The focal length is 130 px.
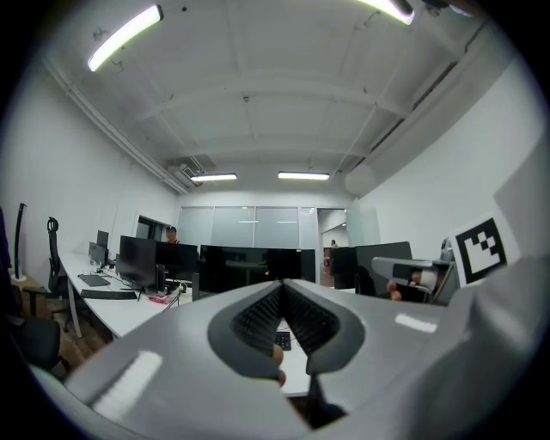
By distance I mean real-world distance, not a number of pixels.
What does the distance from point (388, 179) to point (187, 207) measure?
16.785 feet

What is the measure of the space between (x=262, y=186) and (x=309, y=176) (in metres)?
1.37

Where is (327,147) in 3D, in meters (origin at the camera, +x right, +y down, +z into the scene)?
(1.157, -1.649, 2.654)

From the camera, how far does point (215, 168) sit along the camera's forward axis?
365.0cm

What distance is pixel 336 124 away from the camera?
215.6 cm

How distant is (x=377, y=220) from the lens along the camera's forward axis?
2485 mm

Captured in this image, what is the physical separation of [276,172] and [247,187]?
3.152 ft

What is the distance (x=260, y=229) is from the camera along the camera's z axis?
3.23 metres

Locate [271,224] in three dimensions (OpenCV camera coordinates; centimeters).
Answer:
(-14.4, 15.4, 326.6)

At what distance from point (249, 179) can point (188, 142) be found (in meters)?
1.86

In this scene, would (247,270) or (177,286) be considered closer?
(247,270)

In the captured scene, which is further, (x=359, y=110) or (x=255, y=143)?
(x=255, y=143)

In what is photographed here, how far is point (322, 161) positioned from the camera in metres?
3.38

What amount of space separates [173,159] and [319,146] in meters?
3.80

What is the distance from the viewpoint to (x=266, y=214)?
10.940ft

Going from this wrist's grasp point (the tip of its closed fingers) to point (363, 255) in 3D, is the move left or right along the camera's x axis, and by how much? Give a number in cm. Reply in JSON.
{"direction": "right", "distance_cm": 55.7}

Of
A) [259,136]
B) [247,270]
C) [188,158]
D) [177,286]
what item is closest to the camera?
[247,270]

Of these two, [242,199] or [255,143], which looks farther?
[242,199]

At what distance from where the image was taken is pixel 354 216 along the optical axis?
2889mm

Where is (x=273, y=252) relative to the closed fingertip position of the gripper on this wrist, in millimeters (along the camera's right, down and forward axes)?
(-30, 137, 607)

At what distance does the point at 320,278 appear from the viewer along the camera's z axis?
10.075ft

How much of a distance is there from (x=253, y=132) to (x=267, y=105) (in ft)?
2.26

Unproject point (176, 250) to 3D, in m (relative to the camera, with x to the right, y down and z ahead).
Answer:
(-1.009, 0.319, 1.080)

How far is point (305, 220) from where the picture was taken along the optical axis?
333.5cm

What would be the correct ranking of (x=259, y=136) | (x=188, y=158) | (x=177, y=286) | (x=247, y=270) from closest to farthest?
(x=247, y=270) → (x=177, y=286) → (x=259, y=136) → (x=188, y=158)

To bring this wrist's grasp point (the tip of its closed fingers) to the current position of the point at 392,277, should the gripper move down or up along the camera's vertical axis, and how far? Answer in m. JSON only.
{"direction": "down", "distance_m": 0.024}

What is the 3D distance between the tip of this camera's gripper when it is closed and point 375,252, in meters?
0.94
